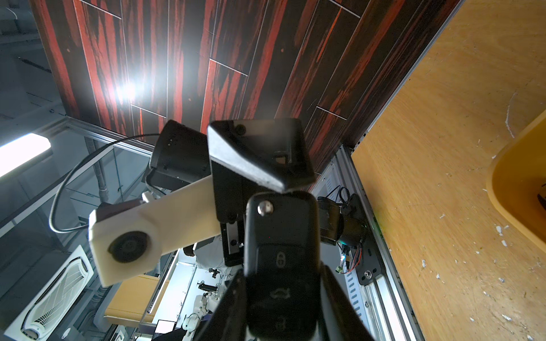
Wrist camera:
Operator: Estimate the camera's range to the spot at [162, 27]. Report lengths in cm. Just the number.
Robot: 50.1
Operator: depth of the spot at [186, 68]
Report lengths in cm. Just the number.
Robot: 55.7
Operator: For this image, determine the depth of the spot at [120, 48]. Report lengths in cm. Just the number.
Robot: 53.7
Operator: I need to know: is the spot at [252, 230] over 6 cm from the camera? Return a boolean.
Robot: True
